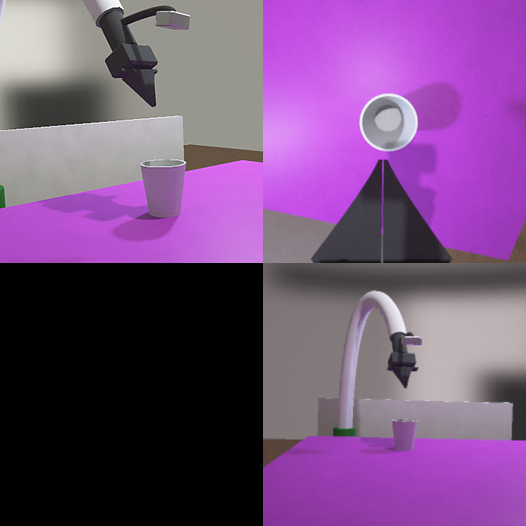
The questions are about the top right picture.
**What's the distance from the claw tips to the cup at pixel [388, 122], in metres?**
0.182 m

